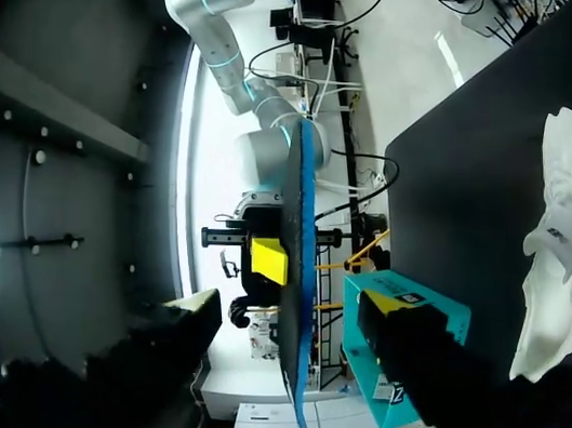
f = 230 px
The spot at x=291, y=53 is at a depth of 3.3 m.
The spot at x=313, y=344 is at a depth of 2.8 m.
The spot at x=436, y=57 is at a depth of 1.0 m.
